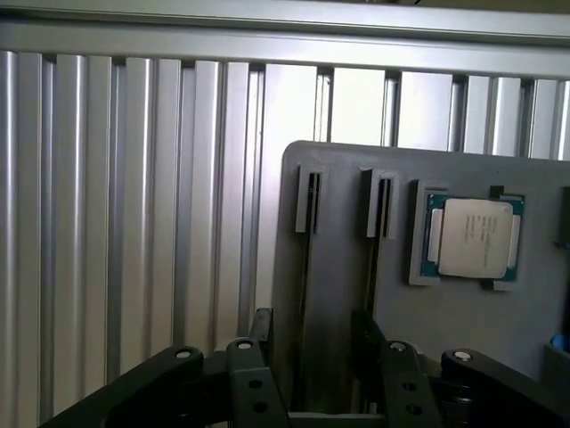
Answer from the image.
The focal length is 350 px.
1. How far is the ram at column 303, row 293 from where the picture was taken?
around 20.3 cm
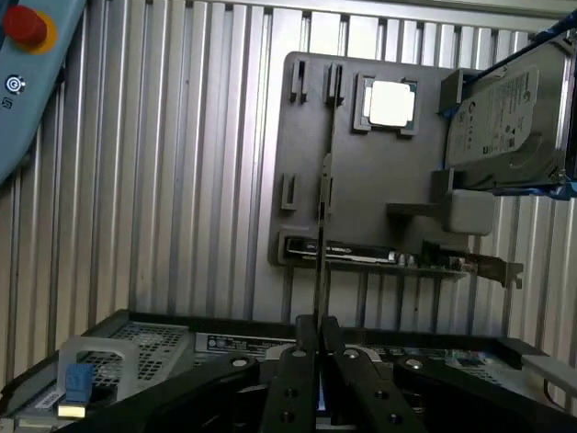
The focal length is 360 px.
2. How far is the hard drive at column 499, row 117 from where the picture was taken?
around 28.6 cm
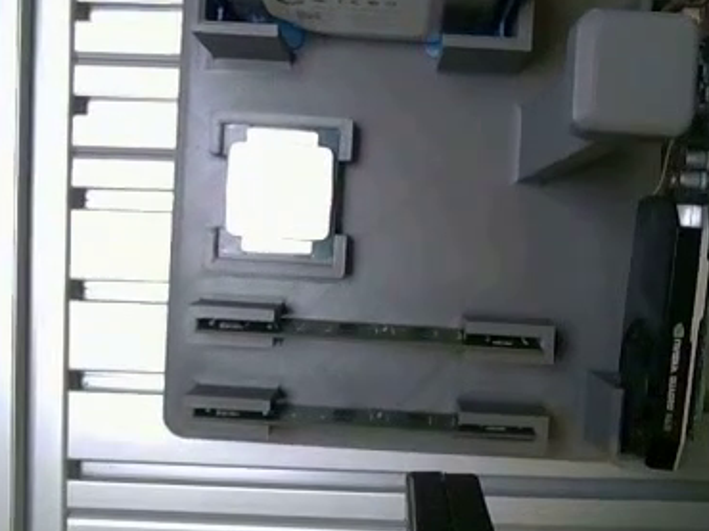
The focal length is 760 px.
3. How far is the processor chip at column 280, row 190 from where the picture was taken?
around 30.5 cm
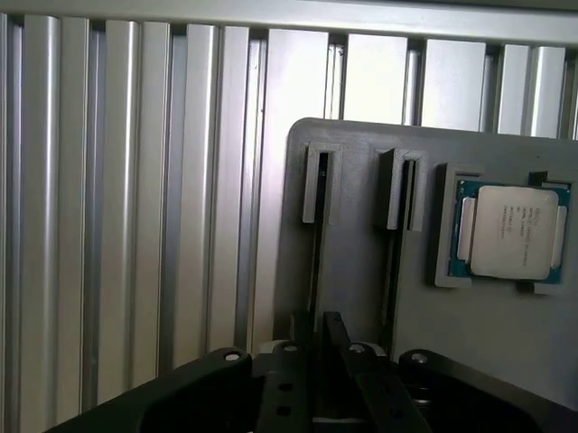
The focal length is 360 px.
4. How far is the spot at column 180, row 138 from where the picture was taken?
around 18.2 cm
